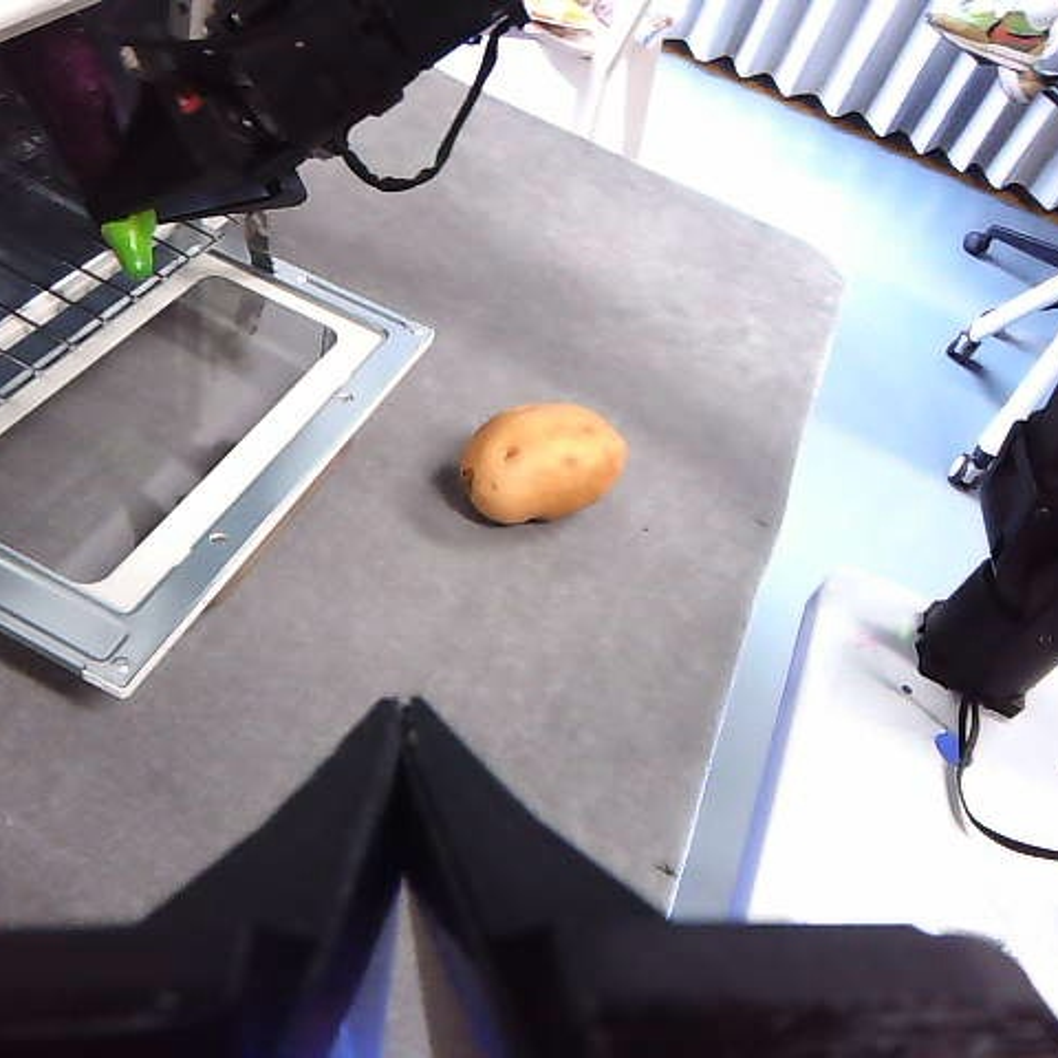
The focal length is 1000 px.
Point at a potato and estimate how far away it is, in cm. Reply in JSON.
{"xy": [543, 461], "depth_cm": 51.7}
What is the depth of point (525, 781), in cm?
44.9
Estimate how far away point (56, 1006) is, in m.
0.052
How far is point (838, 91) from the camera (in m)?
3.064
